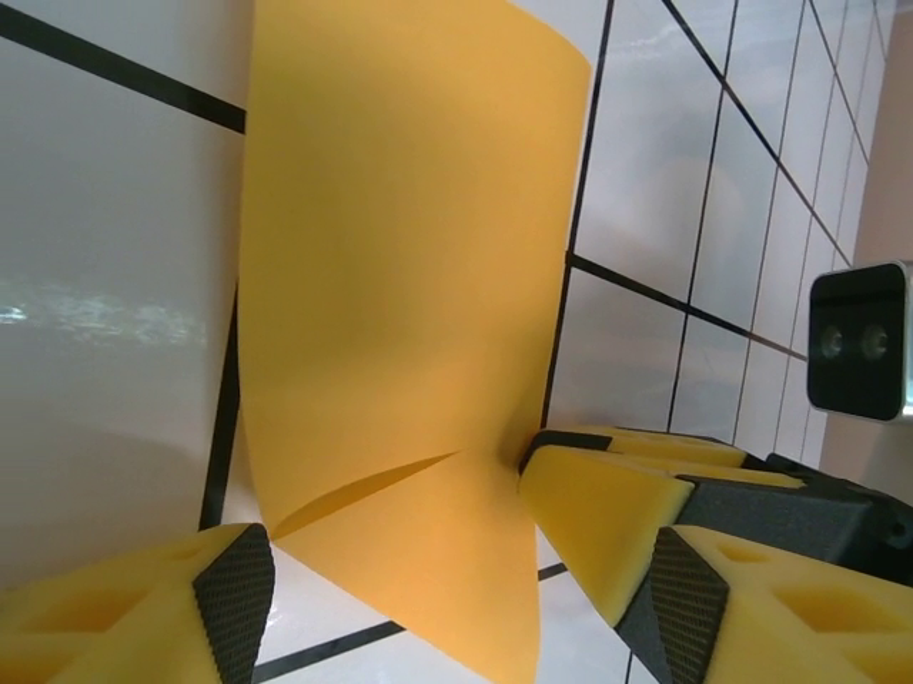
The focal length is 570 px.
Q: Advance the TCP 5 inches along its approach direction: would it remain short of the paper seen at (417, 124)?
(A) Yes
(B) No
A: (B)
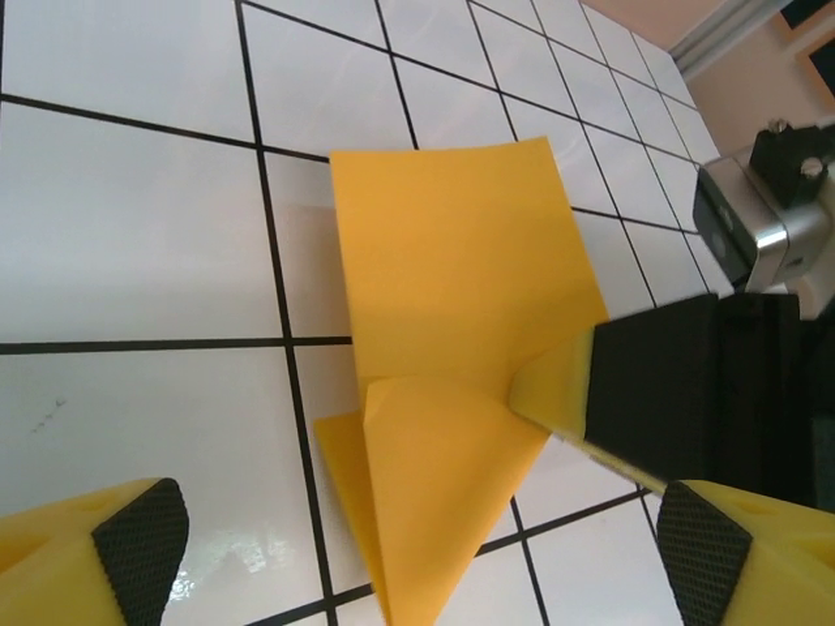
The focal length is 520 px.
Q: Advance the TCP 4 inches along its approach direction: would it remain short of the paper seen at (471, 277)?
(A) Yes
(B) No
A: (A)
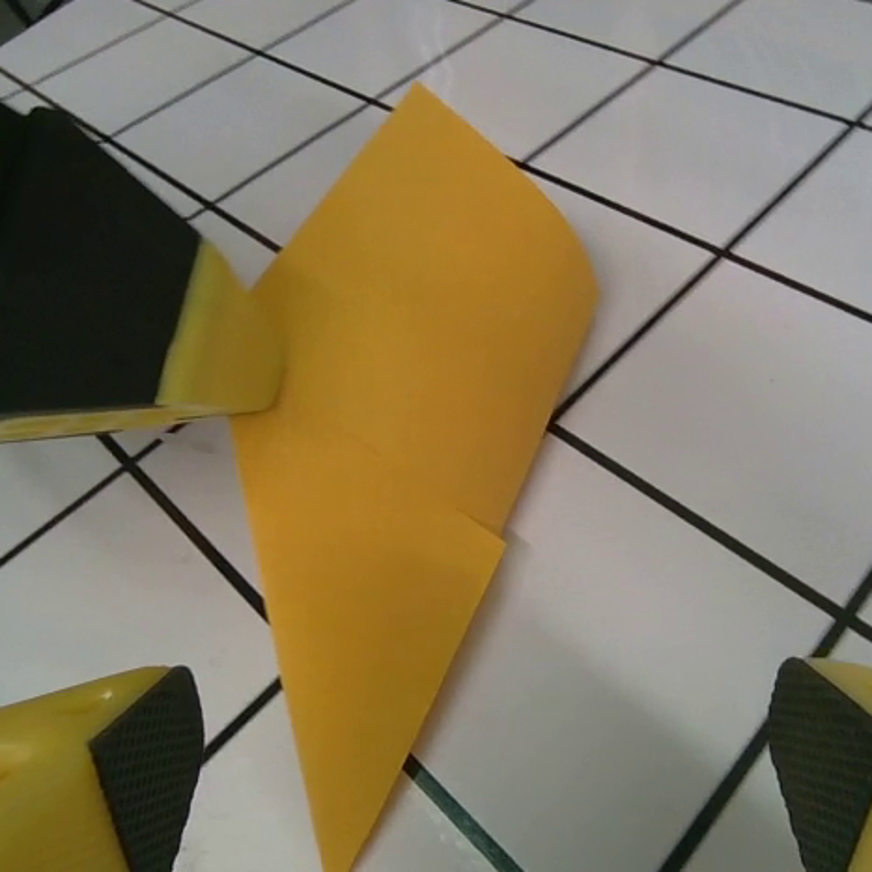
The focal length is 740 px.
Q: Advance the TCP 10 inches along its approach direction: would it remain short of the paper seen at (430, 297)?
(A) Yes
(B) No
A: (B)
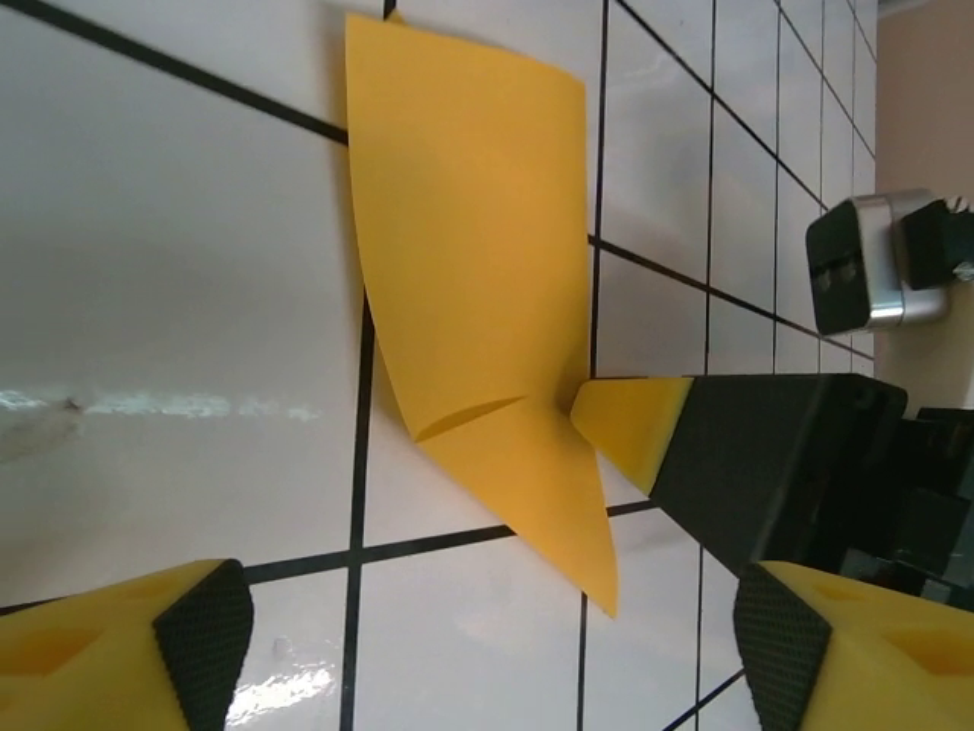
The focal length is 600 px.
Q: Advance the TCP 10 inches along its approach direction: would it remain short of the paper seen at (467, 130)?
(A) No
(B) Yes
A: (A)
